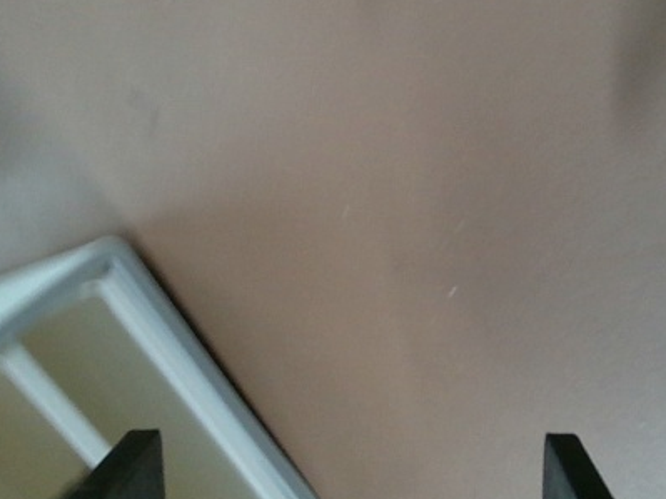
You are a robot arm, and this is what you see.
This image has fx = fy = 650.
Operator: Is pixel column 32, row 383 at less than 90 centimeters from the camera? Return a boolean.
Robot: true
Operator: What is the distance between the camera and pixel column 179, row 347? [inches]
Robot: about 16.9 inches
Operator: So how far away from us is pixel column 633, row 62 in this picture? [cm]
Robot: about 18.2 centimeters
